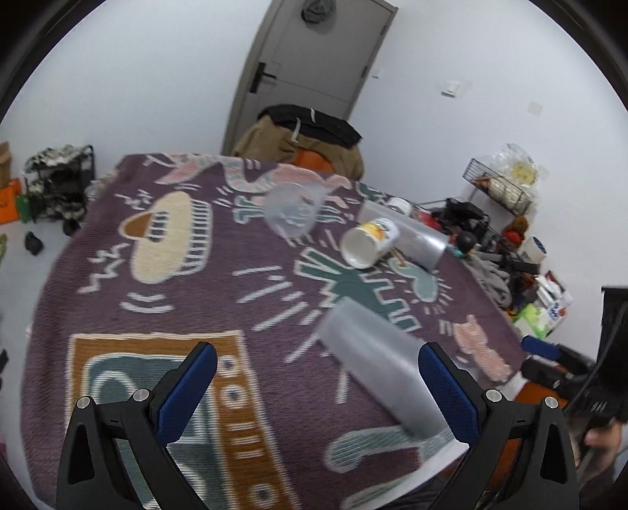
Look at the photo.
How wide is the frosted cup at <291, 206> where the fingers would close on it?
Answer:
8.2 centimetres, roughly.
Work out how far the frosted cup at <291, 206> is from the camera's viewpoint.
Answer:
Depth: 34.7 centimetres.
